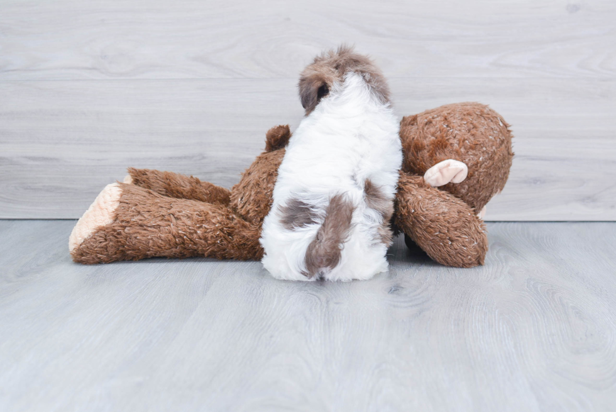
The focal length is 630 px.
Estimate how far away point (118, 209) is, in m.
0.704
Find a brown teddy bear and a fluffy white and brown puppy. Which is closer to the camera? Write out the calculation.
Brown teddy bear: at (245, 207), depth ≈ 70.7 cm
Fluffy white and brown puppy: at (335, 175), depth ≈ 63.7 cm
Compare the depths: 63.7 < 70.7
Closer: fluffy white and brown puppy
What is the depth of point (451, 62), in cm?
83.2
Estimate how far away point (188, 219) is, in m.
0.699
